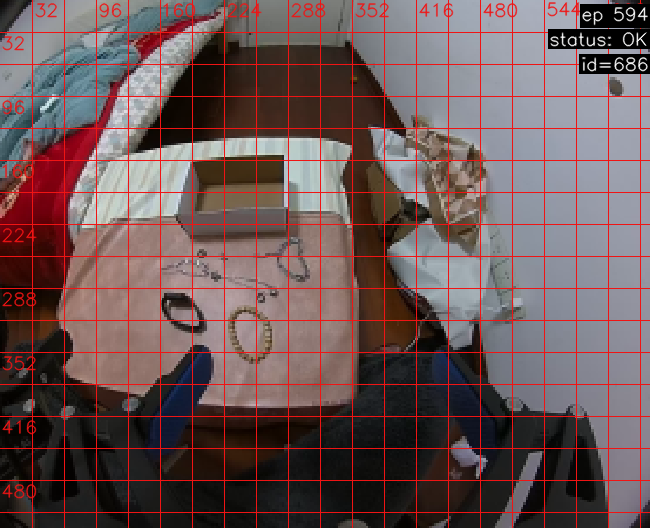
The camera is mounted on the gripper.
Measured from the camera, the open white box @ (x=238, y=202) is 45.9 centimetres away.
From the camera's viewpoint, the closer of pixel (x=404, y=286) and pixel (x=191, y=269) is pixel (x=191, y=269).
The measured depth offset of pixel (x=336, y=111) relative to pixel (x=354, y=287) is 85.0 centimetres.
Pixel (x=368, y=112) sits 134.7 centimetres from the camera.
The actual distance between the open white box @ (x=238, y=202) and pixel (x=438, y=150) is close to 76.1 centimetres.
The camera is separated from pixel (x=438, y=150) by 84.8 centimetres.
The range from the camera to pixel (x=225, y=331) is 36.8 centimetres.
